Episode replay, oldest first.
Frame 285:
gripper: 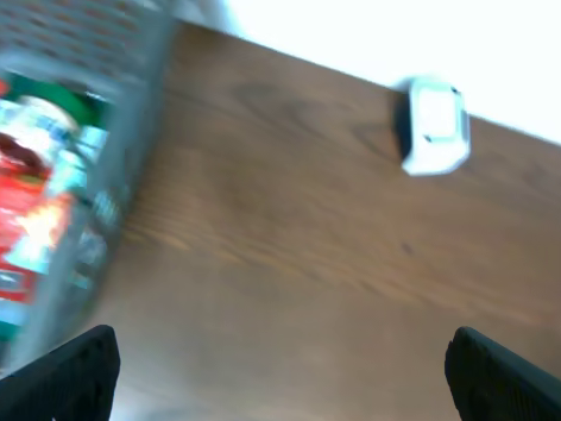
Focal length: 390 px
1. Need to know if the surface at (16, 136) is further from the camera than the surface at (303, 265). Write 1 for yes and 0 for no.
0
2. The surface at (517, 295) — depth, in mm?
610
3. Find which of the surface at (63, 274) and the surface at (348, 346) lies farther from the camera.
surface at (348, 346)
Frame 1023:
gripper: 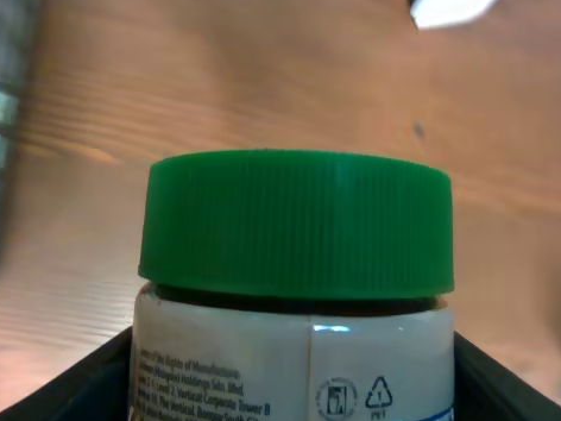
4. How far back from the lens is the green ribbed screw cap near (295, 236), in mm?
60
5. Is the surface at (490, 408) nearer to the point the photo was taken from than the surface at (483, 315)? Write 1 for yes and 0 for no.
1
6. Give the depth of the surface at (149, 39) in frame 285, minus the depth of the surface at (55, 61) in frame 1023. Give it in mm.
-99
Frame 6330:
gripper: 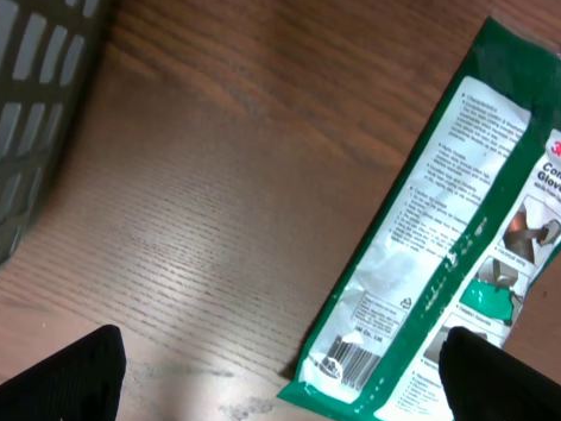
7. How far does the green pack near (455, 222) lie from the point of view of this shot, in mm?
261
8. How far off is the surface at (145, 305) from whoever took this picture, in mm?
280
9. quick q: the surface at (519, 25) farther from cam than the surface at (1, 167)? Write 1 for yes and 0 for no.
1
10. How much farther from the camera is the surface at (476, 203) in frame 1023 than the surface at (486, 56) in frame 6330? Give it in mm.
194
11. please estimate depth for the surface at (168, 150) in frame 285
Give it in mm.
540
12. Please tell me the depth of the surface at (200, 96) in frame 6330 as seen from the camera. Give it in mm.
251
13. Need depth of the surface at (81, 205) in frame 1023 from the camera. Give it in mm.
369
